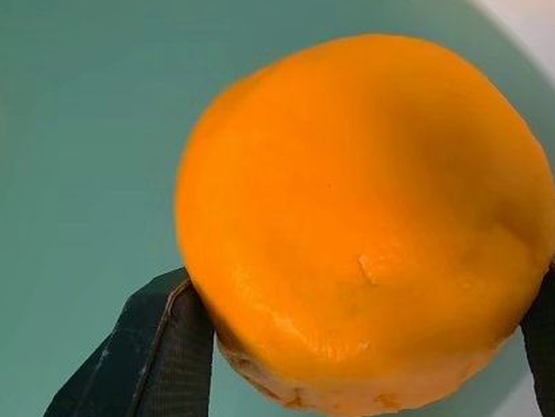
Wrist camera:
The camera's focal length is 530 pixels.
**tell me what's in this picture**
a rounded, bright orange object that looks like a fruit is between two dark gripper fingers, with a smooth green surface behind it.

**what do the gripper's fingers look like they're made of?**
dark ridged rubber or plastic

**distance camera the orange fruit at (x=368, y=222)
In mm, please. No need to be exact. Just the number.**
73

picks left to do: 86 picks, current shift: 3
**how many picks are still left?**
there are 86 picks left to do.

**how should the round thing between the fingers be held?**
gently, from both sides, without squeezing hard

